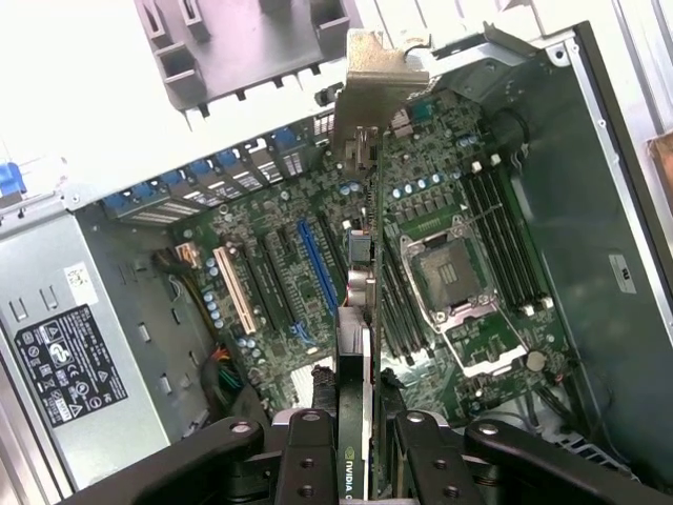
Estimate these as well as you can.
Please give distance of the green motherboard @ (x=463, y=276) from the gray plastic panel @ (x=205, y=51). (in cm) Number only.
33.9

